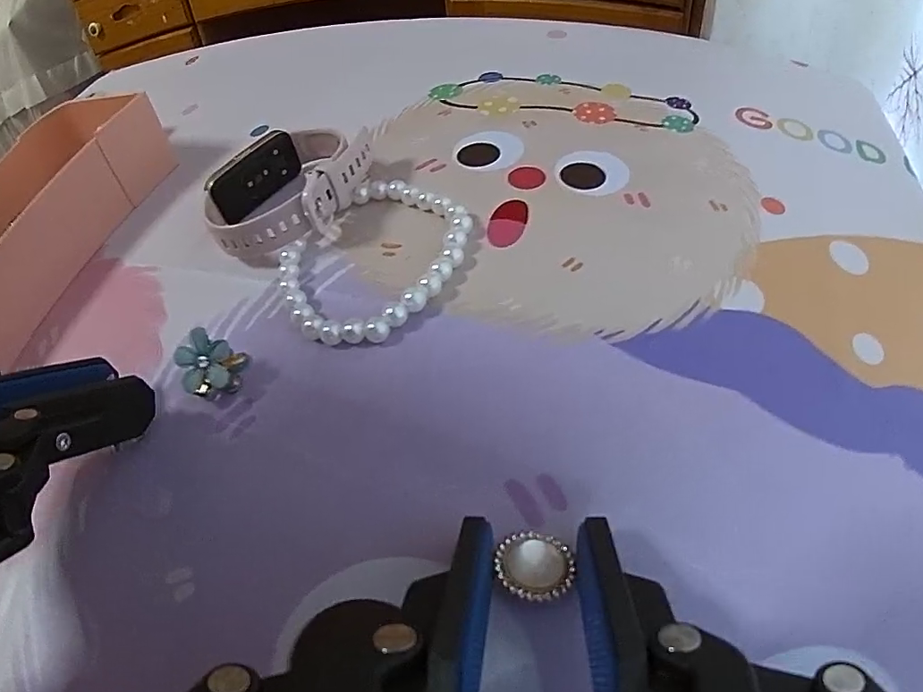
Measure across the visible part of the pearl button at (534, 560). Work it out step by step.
Actual span ≈ 1.7 cm
Endpoints: (534, 533), (534, 602)
Span in pixels = 602 − 533 = 69 px
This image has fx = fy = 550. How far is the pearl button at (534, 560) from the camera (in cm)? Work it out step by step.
Depth = focal length × actual span ÷ span in pixels = 550 × 1.7 ÷ 69 = 13.6 cm
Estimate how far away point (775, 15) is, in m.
0.288
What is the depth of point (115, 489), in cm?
13.6
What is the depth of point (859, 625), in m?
0.114
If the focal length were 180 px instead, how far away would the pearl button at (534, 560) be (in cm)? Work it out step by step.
Depth = focal length × actual span ÷ span in pixels = 180 × 1.7 ÷ 69 = 4.4 cm
